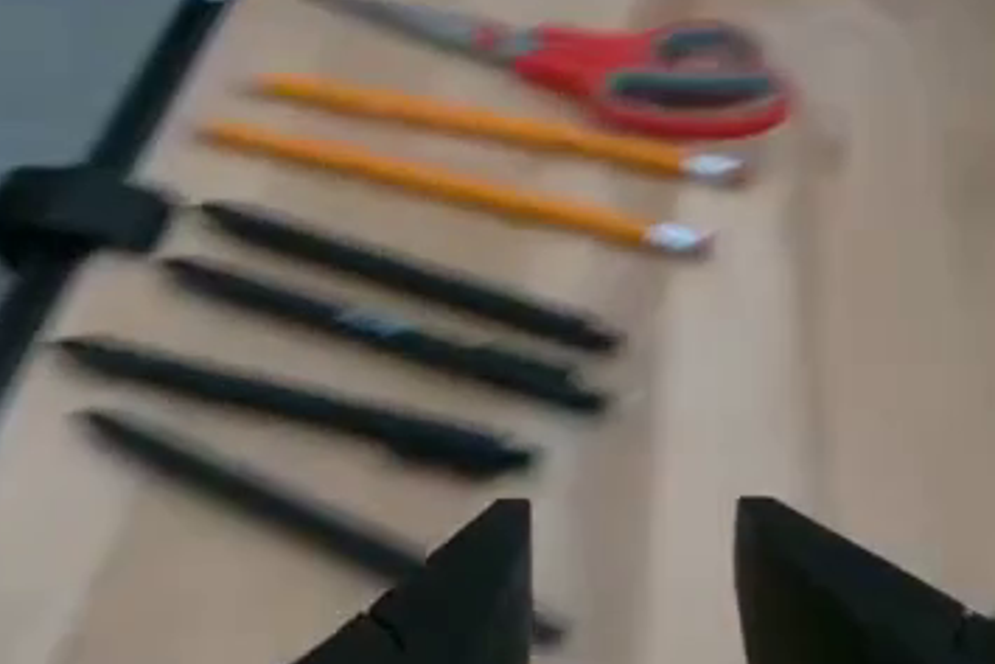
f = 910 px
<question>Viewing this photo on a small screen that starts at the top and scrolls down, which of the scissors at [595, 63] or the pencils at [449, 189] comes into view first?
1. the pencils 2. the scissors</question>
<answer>2</answer>
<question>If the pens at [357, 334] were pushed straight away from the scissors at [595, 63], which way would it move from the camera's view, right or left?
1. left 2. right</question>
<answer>1</answer>
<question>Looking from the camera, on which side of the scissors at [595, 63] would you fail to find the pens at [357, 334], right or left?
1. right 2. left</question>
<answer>1</answer>
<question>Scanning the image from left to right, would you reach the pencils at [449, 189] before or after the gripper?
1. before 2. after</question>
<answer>1</answer>
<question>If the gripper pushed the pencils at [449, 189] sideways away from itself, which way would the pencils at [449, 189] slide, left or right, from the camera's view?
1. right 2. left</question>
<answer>2</answer>
